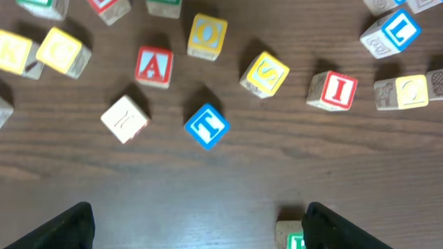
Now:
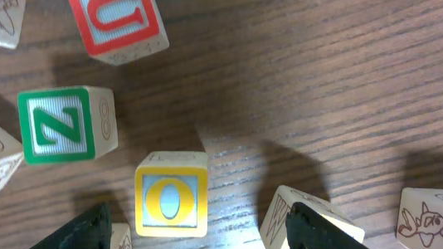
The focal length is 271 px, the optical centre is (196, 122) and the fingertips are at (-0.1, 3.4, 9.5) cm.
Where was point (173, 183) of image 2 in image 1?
[210, 25]
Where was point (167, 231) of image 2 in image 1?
[202, 47]
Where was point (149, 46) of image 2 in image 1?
out of view
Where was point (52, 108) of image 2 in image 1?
out of view
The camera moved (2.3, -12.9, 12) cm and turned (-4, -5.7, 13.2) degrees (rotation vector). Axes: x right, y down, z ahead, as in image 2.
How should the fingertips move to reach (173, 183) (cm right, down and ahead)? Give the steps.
Same point in image 1: (210, 25)
Lens distortion: small
With the camera's turn undone = (210, 25) rotated by (4, 5.7, -13.2) degrees = (212, -1)
Shift in y = -1 − 183 = -184 px
Pixels from centre = -1 − 122 = -123 px
Depth = (focal length × move down − pixels from centre × move ahead) / shift = (271 × (-12.9) − (-123) × 12) / (-184) = (-3495.9 − (-1476)) / (-184) = -2019.9 / (-184) = 11.0 cm
Right of the camera = (x − centre x) × depth / focal length = (173 − 196) × 11.0 / 271 = -0.9 cm
Down from the camera = (y − centre y) × depth / focal length = (183 − 122) × 11.0 / 271 = 2.5 cm
From the fingertips = (right, down, depth) − fingertips = (-0.9, 2.5, 11.0) − (-0.1, 3.4, 9.5) = (-0.8, -0.9, 1.5) cm
Between the fingers? no
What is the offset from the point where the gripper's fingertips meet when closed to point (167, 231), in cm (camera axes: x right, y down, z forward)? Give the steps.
Same point in image 1: (202, 47)
Lens distortion: small
With the camera's turn undone = (202, 47) rotated by (4, 5.7, -13.2) degrees = (209, 23)
Shift in y = 23 − 231 = -208 px
Pixels from centre = 23 − 122 = -99 px
Depth = (focal length × move down − pixels from centre × move ahead) / shift = (271 × (-12.9) − (-99) × 12) / (-208) = (-3495.9 − (-1188)) / (-208) = -2307.9 / (-208) = 11.1 cm
Right of the camera = (x − centre x) × depth / focal length = (167 − 196) × 11.1 / 271 = -1.2 cm
Down from the camera = (y − centre y) × depth / focal length = (231 − 122) × 11.1 / 271 = 4.5 cm
From the fingertips = (right, down, depth) − fingertips = (-1.2, 4.5, 11.1) − (-0.1, 3.4, 9.5) = (-1.1, 1.1, 1.6) cm
Between the fingers? maybe
